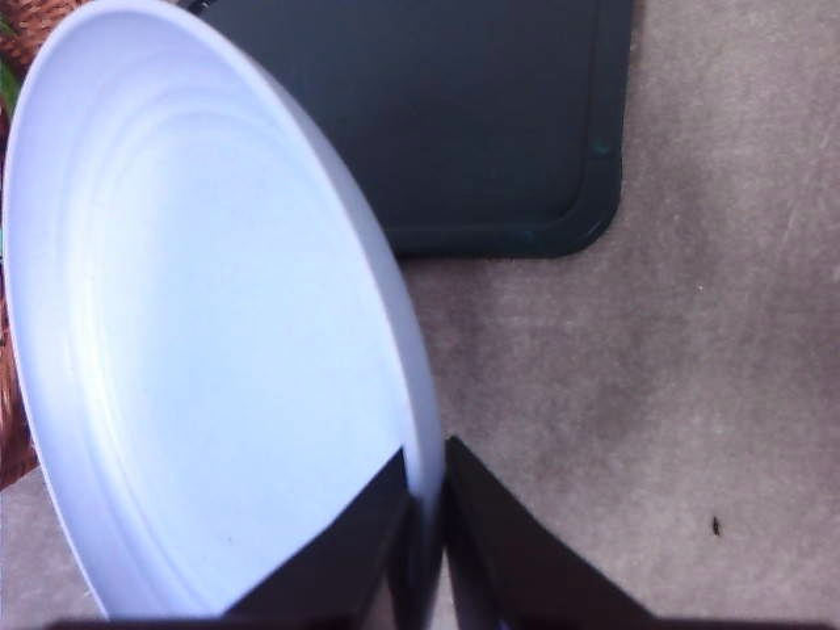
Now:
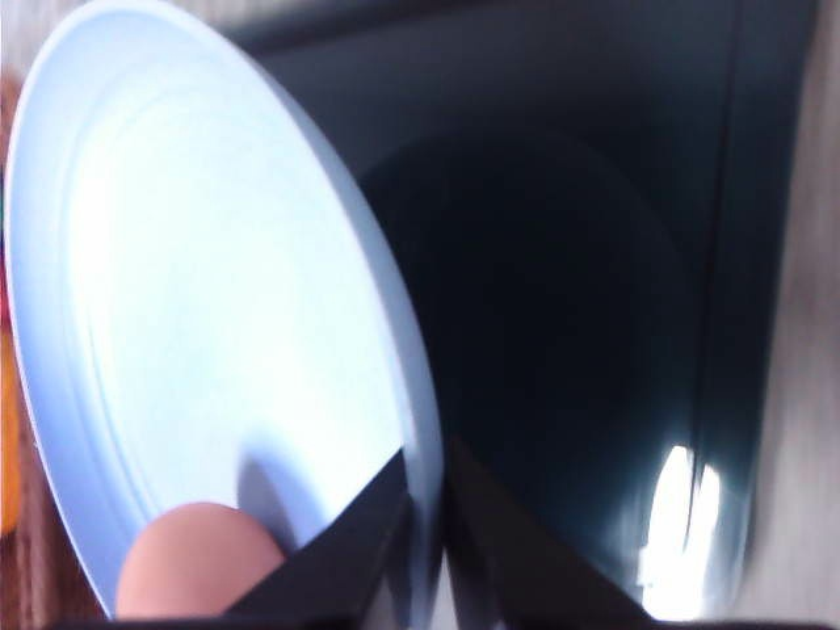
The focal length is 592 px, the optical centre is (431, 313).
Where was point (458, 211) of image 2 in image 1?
[444, 43]
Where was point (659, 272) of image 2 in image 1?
[570, 52]
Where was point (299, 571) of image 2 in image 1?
on the gripper
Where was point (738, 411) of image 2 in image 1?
[614, 112]
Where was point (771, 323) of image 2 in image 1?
[630, 66]
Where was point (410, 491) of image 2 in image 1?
on the gripper
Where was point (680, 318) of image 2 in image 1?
[582, 73]
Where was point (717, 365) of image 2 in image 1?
[602, 91]
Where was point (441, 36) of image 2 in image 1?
out of view
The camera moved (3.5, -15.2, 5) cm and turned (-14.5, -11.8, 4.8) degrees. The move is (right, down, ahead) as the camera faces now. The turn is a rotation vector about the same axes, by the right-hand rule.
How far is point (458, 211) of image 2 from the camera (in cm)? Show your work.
Same point in image 1: (444, 43)
Lens distortion: small
Corrected for the turn = (444, 43) rotated by (14.5, 11.8, -4.8) degrees = (547, -183)
Shift in y = -183 - 211 = -394 px
Pixels from centre = -183 - 313 = -496 px
Depth = (focal length × move down - pixels from centre × move ahead) / shift = (592 × (-15.2) - (-496) × 5) / (-394) = (-8998.4 - (-2480)) / (-394) = -6518.4 / (-394) = 16.5 cm
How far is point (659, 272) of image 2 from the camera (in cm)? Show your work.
Same point in image 1: (570, 52)
Lens distortion: small
Corrected for the turn = (570, 52) rotated by (14.5, 11.8, -4.8) degrees = (710, -207)
Shift in y = -207 - 272 = -479 px
Pixels from centre = -207 - 313 = -520 px
Depth = (focal length × move down - pixels from centre × move ahead) / shift = (592 × (-15.2) - (-520) × 5) / (-479) = (-8998.4 - (-2600)) / (-479) = -6398.4 / (-479) = 13.4 cm
